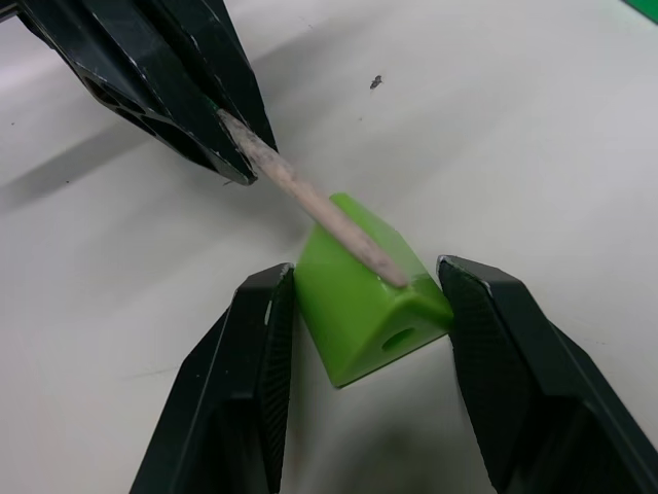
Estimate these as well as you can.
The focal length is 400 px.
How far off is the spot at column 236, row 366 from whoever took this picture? 2.4 in
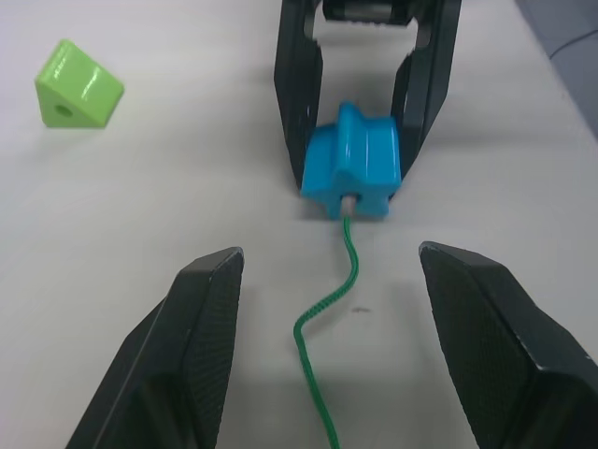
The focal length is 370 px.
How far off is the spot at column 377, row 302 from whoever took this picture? 4.6 in
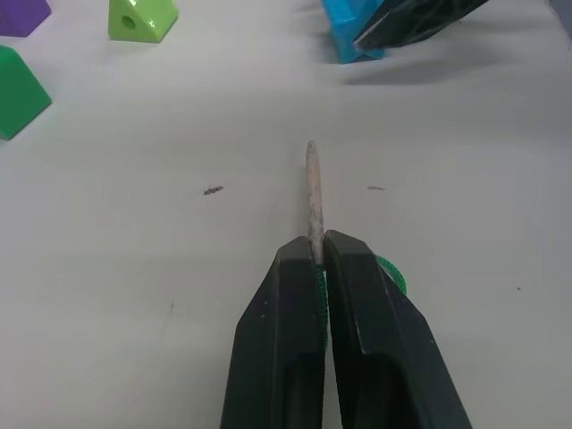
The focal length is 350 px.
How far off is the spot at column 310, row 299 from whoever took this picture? 2.7 in
